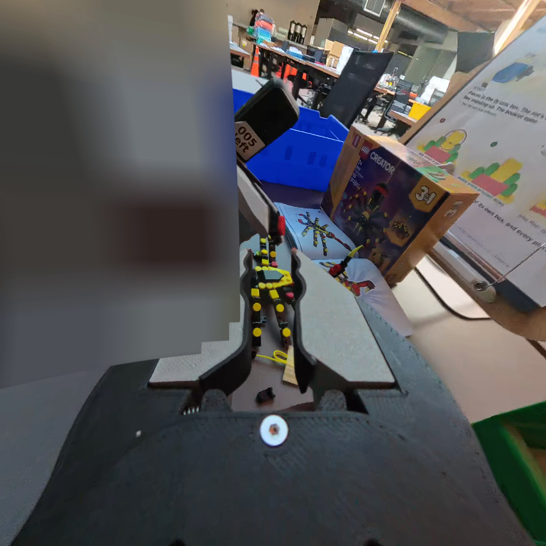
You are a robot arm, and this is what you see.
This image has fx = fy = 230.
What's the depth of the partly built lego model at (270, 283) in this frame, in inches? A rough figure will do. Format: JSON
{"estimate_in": 10}
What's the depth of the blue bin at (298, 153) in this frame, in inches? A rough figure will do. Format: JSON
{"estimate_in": 16}
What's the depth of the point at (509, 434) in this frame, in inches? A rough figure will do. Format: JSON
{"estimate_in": 6}
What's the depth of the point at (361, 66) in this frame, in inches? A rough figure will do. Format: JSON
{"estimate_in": 53}
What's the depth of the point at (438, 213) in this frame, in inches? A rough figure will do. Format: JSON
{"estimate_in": 9}
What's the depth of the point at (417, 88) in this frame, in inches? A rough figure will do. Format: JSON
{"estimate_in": 190}
